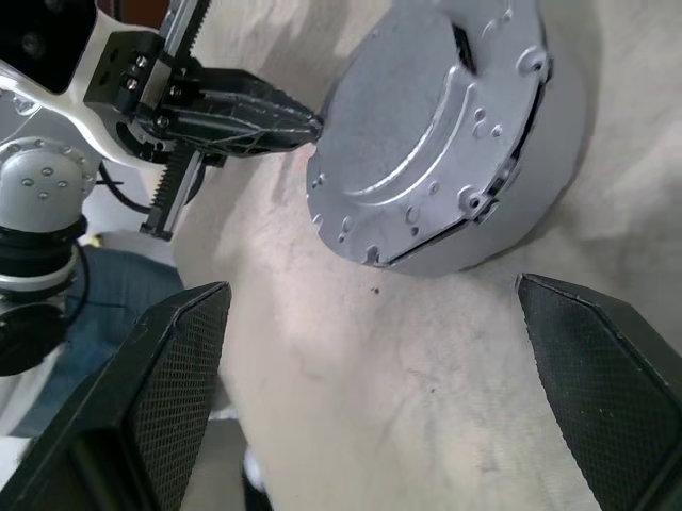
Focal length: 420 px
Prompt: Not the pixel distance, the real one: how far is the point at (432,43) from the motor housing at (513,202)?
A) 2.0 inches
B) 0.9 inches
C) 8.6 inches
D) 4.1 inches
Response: A

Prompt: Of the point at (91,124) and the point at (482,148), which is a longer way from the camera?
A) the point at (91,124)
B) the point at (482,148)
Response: A

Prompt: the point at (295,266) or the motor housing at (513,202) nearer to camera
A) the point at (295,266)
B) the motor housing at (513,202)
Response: B

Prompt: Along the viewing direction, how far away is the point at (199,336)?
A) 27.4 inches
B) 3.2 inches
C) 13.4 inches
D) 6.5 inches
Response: B

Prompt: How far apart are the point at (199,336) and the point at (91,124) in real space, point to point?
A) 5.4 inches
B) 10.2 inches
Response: A

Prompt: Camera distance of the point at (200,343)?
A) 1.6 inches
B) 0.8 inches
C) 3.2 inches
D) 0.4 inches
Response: C

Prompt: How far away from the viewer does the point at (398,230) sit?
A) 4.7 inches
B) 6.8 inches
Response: A

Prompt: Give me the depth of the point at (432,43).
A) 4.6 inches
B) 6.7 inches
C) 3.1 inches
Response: A

